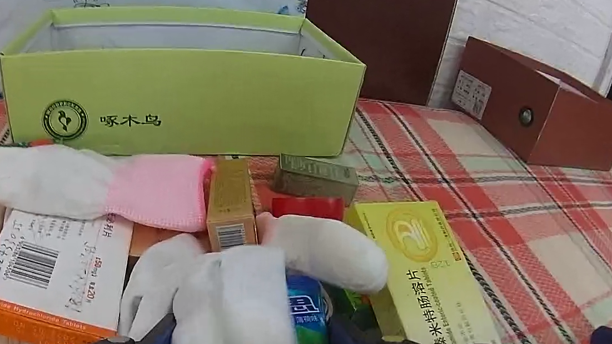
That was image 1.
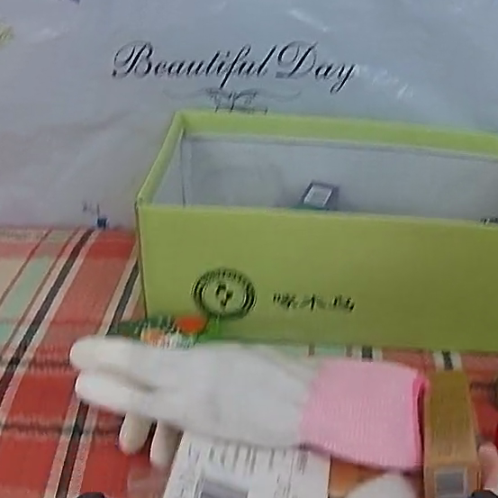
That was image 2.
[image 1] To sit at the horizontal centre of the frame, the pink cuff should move right.
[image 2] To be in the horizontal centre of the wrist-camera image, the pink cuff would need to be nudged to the left.
